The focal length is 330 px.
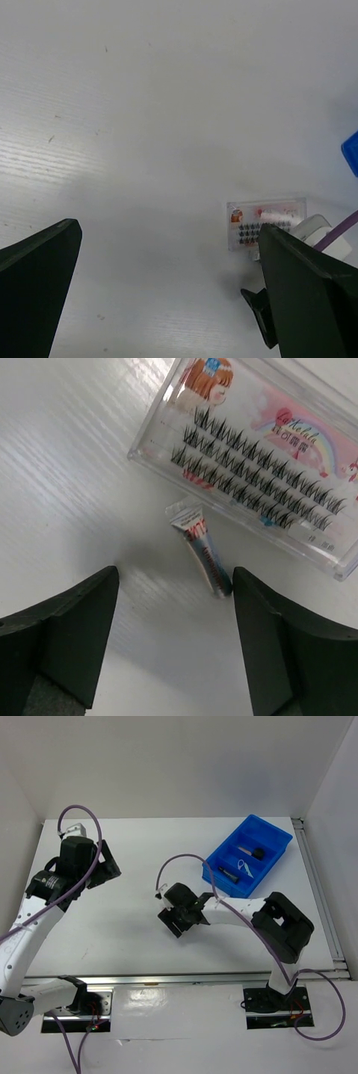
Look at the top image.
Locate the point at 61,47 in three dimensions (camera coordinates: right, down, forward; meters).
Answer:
(-0.131, -0.146, 0.374)

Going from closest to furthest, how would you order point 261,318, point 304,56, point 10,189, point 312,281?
point 312,281 < point 261,318 < point 10,189 < point 304,56

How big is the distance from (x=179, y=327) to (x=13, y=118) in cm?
31.2

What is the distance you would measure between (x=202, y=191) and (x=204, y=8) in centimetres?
23.0

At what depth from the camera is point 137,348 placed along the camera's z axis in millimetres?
394

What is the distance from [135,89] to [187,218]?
6.59 inches

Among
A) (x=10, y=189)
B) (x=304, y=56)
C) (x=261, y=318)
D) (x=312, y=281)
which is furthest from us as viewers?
(x=304, y=56)

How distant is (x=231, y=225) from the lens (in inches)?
17.02

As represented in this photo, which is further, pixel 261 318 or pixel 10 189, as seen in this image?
pixel 10 189

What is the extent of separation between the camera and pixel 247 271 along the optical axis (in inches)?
17.27

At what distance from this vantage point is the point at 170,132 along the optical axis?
0.410 metres

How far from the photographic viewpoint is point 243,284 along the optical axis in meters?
0.437

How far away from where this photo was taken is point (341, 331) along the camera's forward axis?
0.249 feet

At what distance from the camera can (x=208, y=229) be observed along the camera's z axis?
1.388ft

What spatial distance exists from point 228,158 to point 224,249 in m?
0.119

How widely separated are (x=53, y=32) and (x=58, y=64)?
35 millimetres

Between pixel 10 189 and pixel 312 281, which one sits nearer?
pixel 312 281

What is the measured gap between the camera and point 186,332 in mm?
413

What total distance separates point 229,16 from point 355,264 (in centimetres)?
39.8

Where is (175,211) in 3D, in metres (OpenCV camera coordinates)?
(-0.005, 0.040, 0.410)

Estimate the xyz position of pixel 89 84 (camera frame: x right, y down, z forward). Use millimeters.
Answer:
(-102, -107, 383)

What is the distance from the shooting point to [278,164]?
1.495 feet
